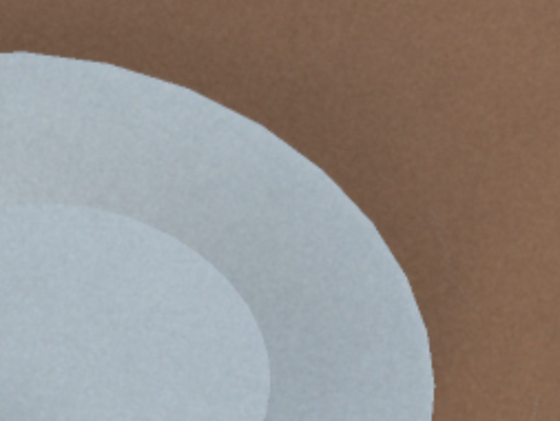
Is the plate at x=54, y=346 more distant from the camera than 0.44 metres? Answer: No
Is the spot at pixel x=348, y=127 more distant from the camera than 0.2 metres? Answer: No
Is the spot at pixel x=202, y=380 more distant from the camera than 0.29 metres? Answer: No
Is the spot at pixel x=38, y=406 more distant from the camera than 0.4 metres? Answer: No
